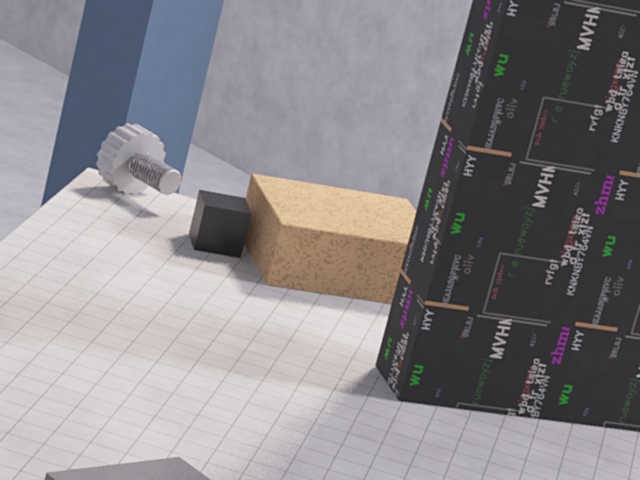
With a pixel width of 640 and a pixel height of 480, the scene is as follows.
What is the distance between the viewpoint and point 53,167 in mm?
2918

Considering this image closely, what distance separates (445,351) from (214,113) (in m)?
3.492

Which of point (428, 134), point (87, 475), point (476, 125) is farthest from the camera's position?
point (428, 134)

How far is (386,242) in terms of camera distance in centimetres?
171.3

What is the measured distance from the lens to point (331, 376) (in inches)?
61.92

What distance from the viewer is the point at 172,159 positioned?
3.239 m

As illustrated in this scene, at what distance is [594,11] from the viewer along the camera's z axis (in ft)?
4.913

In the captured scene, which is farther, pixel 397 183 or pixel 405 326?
pixel 397 183

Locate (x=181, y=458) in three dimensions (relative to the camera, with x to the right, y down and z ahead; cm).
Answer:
(-7.6, 11.9, 138.0)

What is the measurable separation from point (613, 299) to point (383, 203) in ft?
0.881

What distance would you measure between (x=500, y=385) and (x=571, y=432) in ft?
0.180

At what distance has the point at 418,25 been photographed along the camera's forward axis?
182.32 inches

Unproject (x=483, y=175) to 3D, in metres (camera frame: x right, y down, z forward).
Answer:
(0.098, -0.039, 1.518)

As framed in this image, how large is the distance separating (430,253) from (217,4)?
173.2 cm

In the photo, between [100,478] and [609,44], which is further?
[609,44]

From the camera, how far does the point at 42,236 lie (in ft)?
5.544

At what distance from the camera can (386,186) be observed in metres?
4.708

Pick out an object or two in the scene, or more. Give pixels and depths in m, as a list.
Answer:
- box [327, 238]: 1.703 m
